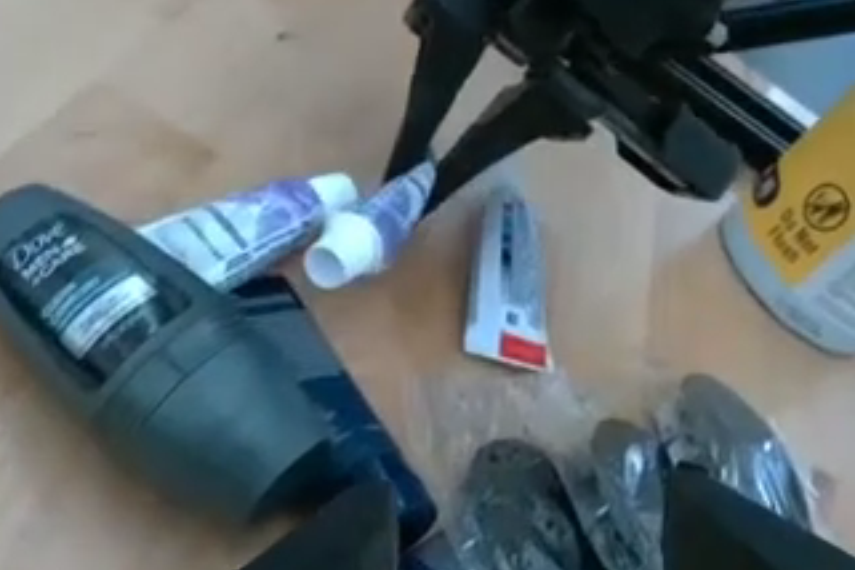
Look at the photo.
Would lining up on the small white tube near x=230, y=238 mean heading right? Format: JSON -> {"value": false}
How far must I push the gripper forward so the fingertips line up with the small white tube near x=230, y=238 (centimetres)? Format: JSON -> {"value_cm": 15.9}
